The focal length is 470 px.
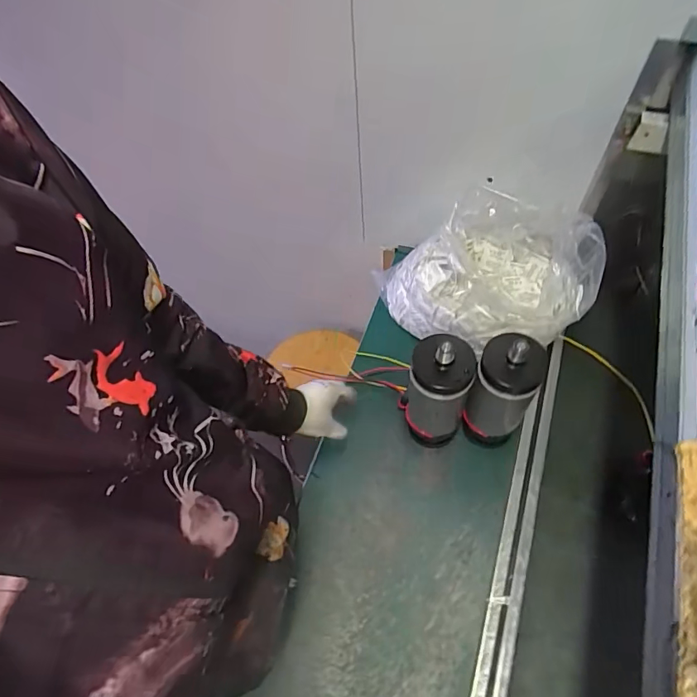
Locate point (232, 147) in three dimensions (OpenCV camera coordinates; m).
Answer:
(-0.183, -0.316, 0.761)

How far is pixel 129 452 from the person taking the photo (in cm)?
24.8

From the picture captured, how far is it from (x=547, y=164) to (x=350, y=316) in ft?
1.796

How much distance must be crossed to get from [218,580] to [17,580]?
13.6cm

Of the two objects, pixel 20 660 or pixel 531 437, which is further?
pixel 531 437

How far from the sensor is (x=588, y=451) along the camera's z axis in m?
0.694

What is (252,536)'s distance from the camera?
0.366m

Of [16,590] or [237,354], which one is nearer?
[16,590]

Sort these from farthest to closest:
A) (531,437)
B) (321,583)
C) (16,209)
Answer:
(531,437), (321,583), (16,209)

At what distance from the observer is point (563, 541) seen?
63.9 centimetres

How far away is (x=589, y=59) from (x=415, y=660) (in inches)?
29.52

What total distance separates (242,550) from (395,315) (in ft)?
1.820

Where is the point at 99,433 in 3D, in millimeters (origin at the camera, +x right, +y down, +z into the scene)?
(-123, 42, 232)

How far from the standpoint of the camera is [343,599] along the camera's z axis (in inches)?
24.67

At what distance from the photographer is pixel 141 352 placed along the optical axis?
268 millimetres

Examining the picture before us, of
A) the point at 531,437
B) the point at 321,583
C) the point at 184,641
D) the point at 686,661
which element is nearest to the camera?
the point at 686,661

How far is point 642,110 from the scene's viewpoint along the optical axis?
574 mm

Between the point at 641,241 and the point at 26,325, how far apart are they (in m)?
0.830

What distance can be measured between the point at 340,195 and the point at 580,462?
592mm

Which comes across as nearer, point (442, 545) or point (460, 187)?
point (442, 545)

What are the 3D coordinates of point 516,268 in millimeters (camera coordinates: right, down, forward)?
(293, -137, 809)

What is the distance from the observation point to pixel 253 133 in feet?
2.374

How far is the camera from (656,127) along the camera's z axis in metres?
0.571
